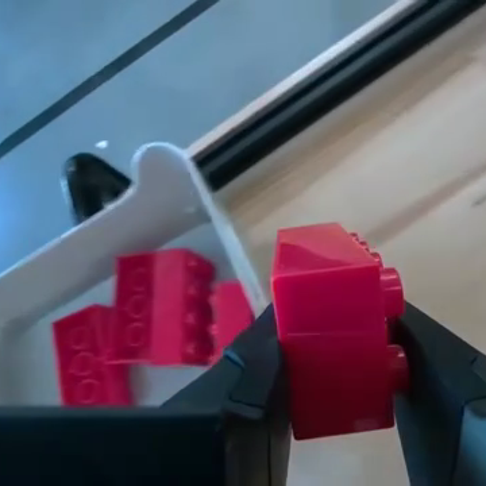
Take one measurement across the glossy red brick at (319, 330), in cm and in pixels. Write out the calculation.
Actual size ≈ 2.2 cm
Edges: (278, 336), (388, 321)
Size in the image = sqrt((388 - 278)^2 + (336 - 321)^2) = 111 px
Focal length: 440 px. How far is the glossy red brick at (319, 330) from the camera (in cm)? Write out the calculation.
Depth = focal length * actual size / size in the image = 440 * 2.2 / 111 = 8.7 cm
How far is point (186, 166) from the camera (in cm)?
21.5
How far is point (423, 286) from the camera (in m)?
0.241
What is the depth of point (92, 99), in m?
1.646
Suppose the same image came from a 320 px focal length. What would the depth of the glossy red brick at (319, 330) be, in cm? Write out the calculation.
Depth = focal length * actual size / size in the image = 320 * 2.2 / 111 = 6.3 cm
